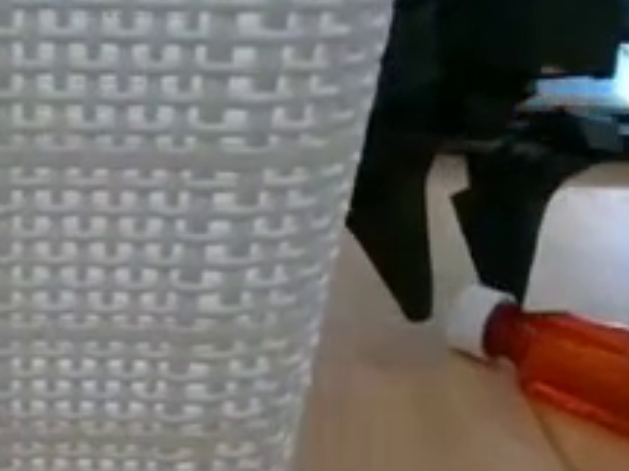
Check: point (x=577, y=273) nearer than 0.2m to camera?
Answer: no
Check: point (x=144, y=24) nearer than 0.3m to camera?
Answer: yes
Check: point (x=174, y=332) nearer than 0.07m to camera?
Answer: no
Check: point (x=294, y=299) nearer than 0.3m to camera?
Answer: yes
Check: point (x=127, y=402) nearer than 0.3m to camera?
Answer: yes
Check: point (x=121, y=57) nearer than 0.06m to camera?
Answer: no
